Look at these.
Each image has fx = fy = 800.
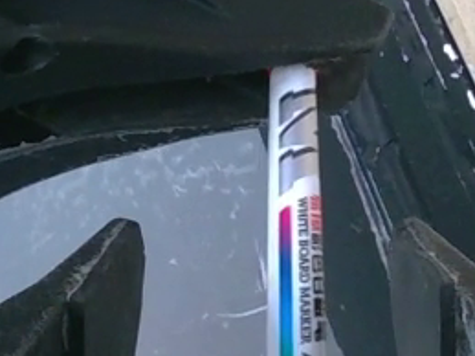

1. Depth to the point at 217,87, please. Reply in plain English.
It's 17.4 cm away.
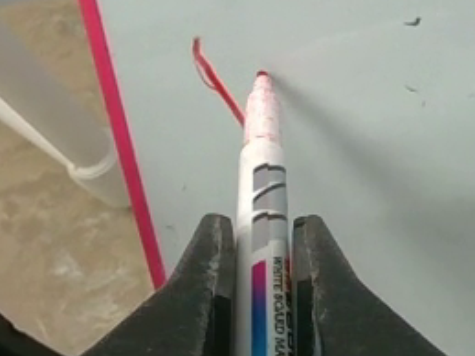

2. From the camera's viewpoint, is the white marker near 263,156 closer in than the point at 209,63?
yes
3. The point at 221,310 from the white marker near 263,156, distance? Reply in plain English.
Close to 5.5 cm.
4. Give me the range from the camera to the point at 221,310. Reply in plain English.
Maybe 10.3 cm.
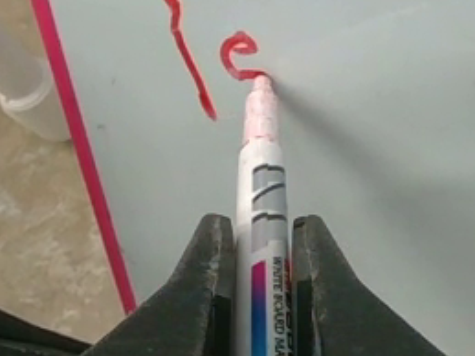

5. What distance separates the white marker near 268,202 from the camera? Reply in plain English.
Somewhere near 13.7 cm.
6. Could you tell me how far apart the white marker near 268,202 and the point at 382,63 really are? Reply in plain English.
About 4.8 cm.
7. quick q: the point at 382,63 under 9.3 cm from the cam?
no
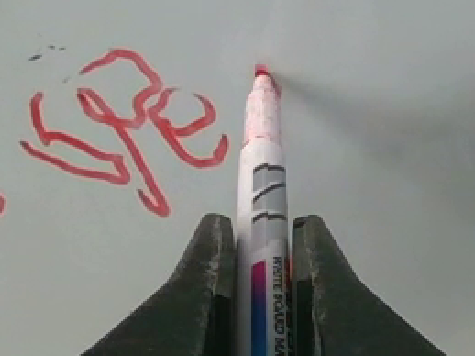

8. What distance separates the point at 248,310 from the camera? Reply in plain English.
Close to 12.2 cm.
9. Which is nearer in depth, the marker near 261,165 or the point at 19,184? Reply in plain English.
Looks like the marker near 261,165.
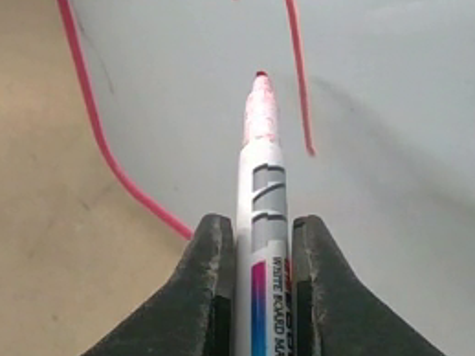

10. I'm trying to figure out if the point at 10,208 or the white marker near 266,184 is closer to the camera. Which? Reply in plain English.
The white marker near 266,184 is nearer.
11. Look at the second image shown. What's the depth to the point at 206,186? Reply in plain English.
Roughly 24.0 cm from the viewpoint.
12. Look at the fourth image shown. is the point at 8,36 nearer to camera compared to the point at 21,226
yes
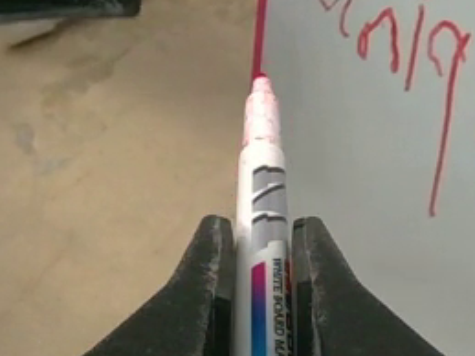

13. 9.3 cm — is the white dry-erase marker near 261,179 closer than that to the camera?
no
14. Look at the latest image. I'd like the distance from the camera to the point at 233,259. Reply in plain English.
About 13.3 cm.
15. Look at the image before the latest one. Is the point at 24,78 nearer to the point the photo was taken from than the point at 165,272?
no
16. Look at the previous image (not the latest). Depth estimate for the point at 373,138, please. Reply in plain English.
Around 20.2 cm.
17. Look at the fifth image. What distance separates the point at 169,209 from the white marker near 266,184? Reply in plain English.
About 18.3 cm.
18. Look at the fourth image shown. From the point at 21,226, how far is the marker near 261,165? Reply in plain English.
Roughly 11.0 cm.
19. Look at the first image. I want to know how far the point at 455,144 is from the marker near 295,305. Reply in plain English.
Somewhere around 18.5 cm.
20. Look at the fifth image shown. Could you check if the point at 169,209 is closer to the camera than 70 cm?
yes
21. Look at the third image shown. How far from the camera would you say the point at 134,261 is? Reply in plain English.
Depth: 26.2 cm.
